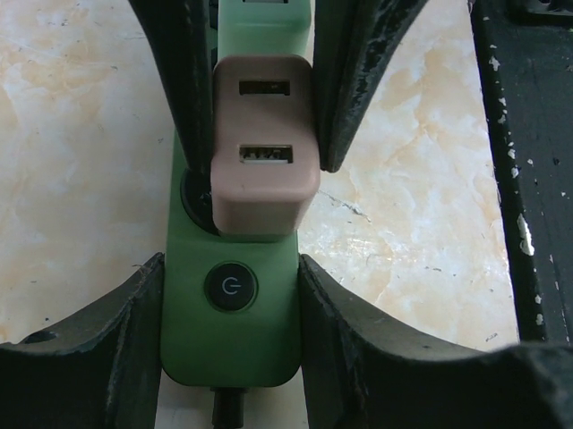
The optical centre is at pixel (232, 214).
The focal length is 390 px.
How far is the green power strip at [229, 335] from the closed-fingertip point along each camera axis (x right, y down, z forward)? Report x, y, z in centimeters, measured from the fingertips.
=> (-0.1, 1.9, -2.9)
Give the vector from the gripper fingertips to the power button in centimeters, in the camera frame with x right, y down, z forward.
=> (-0.1, 0.3, -2.5)
